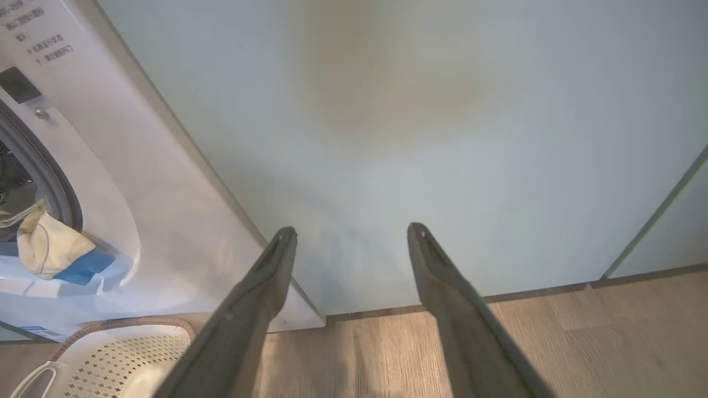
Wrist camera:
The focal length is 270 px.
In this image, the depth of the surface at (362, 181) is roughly 22.6cm.
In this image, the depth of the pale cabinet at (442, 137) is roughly 19.9cm.
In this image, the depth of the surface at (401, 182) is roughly 22.9cm.
